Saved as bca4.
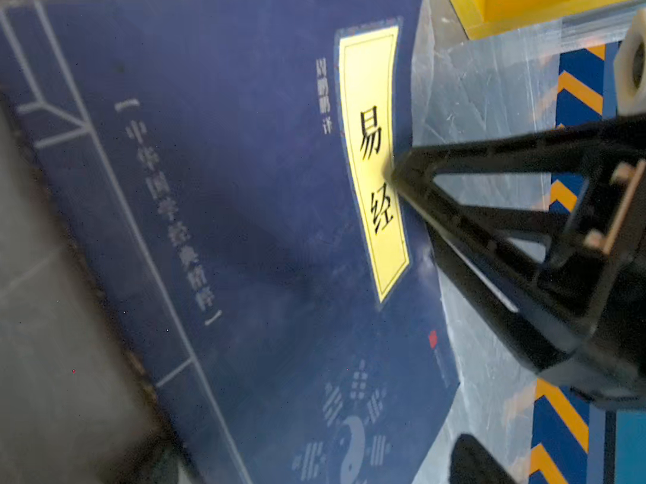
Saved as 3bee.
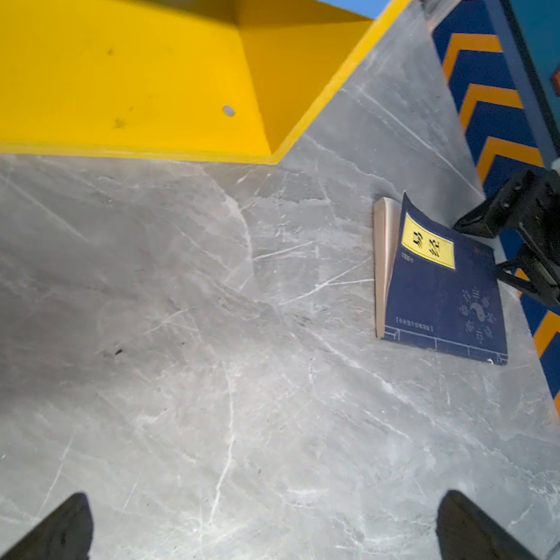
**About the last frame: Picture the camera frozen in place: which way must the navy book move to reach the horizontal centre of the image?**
left

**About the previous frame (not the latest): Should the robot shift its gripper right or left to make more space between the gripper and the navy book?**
right

